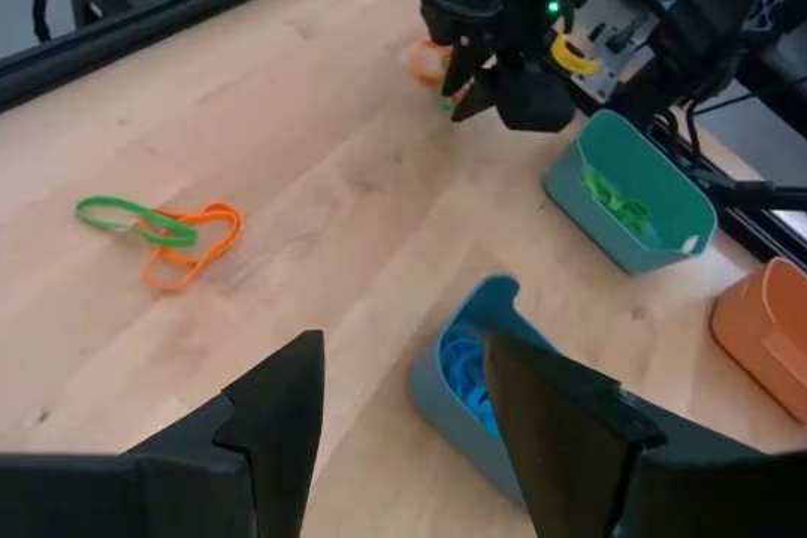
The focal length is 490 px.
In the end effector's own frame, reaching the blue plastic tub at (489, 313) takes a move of 8.4 cm right, 9.1 cm down and 22.2 cm forward.
